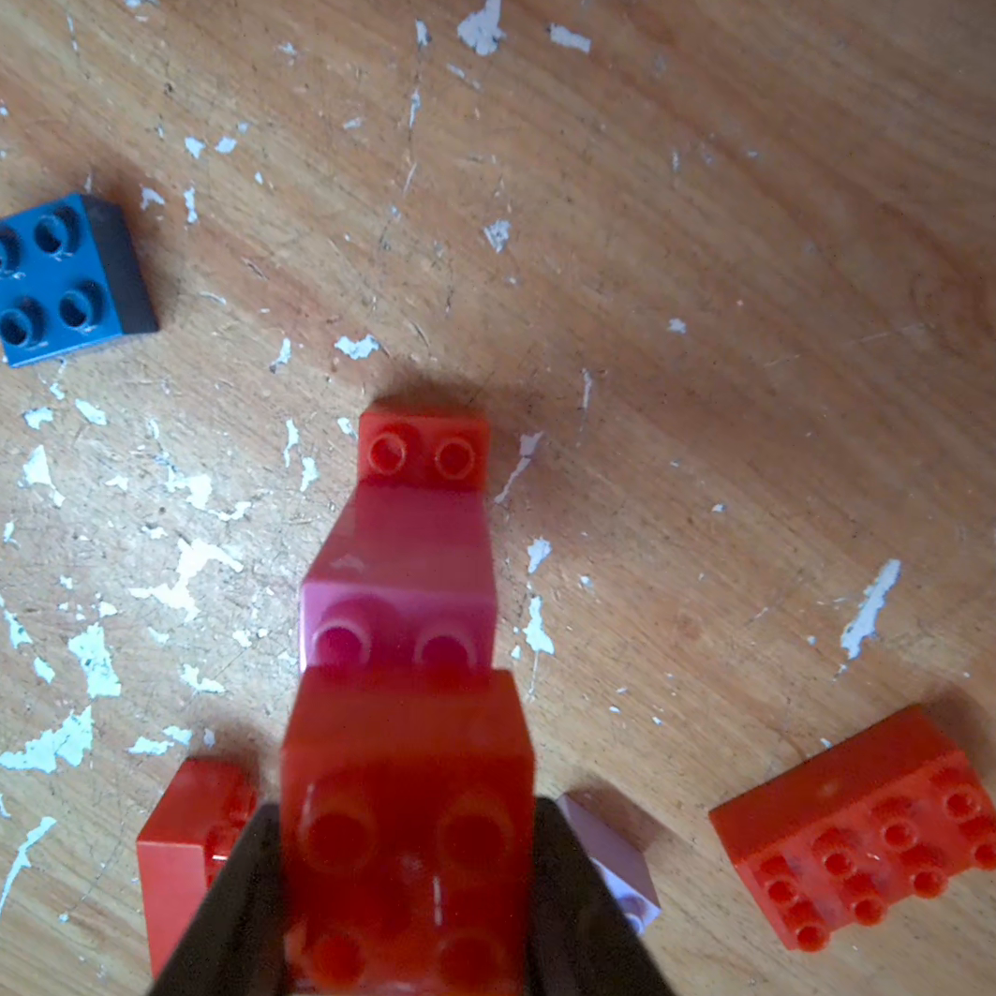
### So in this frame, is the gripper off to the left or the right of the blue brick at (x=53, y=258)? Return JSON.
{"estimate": "right"}

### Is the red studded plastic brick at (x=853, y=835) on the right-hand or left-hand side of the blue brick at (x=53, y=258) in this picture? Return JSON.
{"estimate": "right"}

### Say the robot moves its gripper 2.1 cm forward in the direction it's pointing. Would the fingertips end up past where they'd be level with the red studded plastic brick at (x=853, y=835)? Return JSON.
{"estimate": false}

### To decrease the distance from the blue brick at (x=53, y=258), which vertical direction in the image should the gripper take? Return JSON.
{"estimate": "up"}

